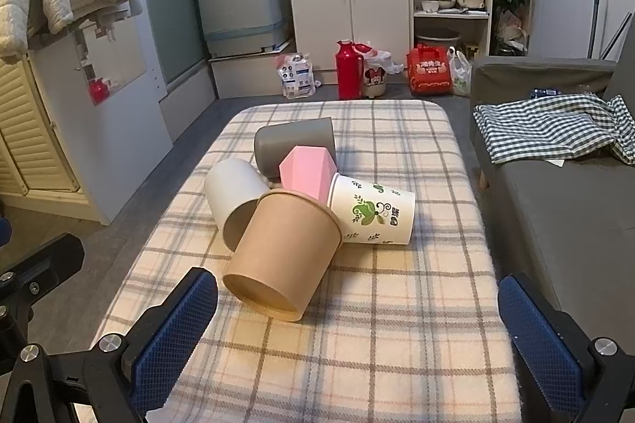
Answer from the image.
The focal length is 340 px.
Estimate how far the printed cup near x=373, y=213 lies from the white cup near x=233, y=186 in the physical scene.
[A] 145 millimetres
[B] 396 millimetres
[C] 239 millimetres
[D] 88 millimetres
Answer: A
The brown paper cup near x=284, y=252 — how wide is it in reality?
[A] 74 millimetres
[B] 208 millimetres
[C] 44 millimetres
[D] 124 millimetres
Answer: A
In this picture, how far from the camera is the pink hexagonal cup near x=309, y=171?
[A] 608 millimetres
[B] 360 millimetres
[C] 1027 millimetres
Answer: B
